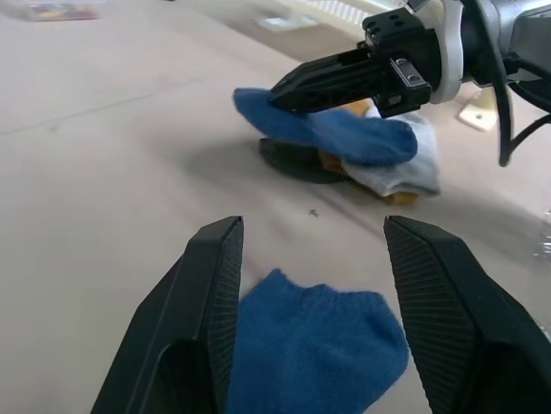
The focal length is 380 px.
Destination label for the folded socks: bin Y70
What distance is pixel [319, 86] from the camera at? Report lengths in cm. about 25.2cm
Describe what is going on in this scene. A robot gripper in the upper right is holding a blue piece of cloth that looks like a sock, above a small pile of other fabric items. In the foreground, two black gripper fingers stand on either side of another blue cloth item. Everything is on a pale, plain surface, with a few blurry objects in the background.
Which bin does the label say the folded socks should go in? The folded socks should go in bin Y70.
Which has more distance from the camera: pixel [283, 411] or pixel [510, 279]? pixel [510, 279]
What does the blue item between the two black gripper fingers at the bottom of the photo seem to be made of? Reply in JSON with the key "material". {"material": "fabric"}
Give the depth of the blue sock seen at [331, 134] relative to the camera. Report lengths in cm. about 29.0cm
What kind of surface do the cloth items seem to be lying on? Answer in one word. Table
